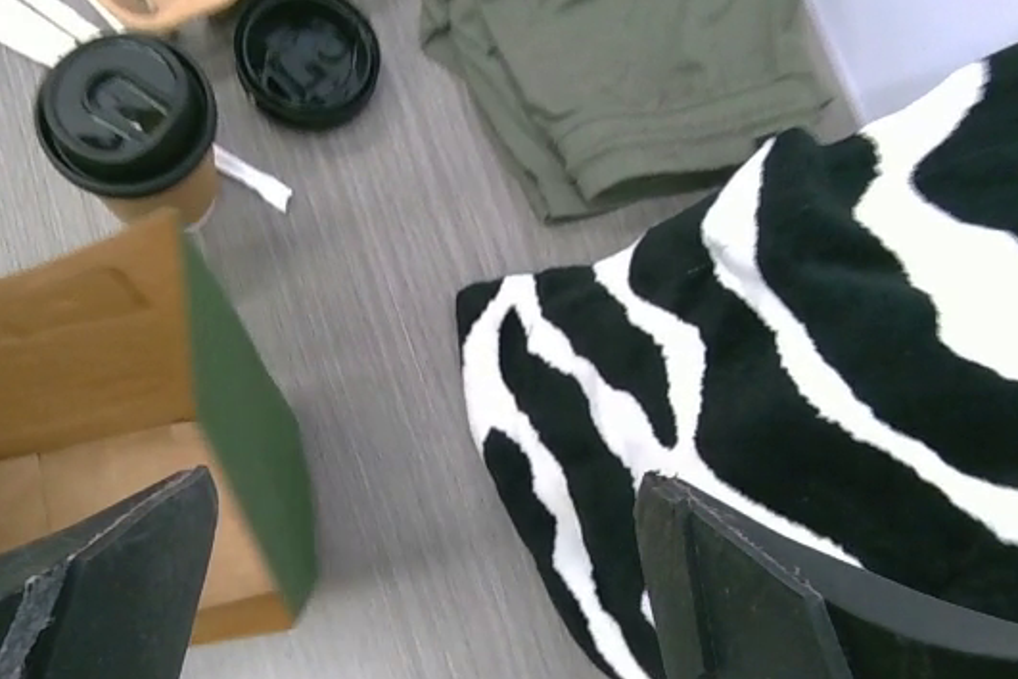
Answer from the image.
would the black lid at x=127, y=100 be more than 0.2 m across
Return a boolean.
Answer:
false
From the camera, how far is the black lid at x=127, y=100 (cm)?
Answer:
36.8 cm
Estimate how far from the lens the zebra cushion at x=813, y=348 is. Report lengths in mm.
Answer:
320 mm
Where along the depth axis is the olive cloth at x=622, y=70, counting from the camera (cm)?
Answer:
49.5 cm
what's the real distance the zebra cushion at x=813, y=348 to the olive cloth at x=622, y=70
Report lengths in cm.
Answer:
26.7 cm
